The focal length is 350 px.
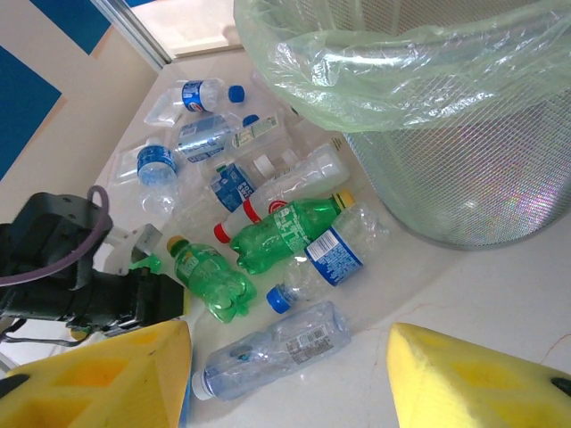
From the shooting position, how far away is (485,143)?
0.674 ft

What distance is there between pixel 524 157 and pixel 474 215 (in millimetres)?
85

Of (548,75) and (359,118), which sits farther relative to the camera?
(359,118)

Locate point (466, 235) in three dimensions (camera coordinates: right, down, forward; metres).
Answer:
(0.176, 0.021, 0.337)

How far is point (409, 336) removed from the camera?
0.081 meters

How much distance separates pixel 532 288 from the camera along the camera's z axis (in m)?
0.328

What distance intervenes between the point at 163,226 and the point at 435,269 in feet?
1.405

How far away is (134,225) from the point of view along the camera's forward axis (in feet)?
2.058

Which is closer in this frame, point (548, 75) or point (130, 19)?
point (548, 75)

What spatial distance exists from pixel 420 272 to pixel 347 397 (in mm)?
151

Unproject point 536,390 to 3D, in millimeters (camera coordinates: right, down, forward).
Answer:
(44, 31, 61)

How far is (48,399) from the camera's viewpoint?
0.059 metres

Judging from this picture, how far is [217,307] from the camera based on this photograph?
1.359 feet

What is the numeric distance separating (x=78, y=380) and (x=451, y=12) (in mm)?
434

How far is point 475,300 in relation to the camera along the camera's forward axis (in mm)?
343

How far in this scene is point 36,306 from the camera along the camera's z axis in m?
0.318

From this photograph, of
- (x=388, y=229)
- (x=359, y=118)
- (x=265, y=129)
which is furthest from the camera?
(x=265, y=129)

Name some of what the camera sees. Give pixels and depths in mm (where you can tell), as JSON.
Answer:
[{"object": "yellow cap", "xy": [345, 200], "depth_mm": 413}, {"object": "crushed clear bottle", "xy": [268, 349]}]
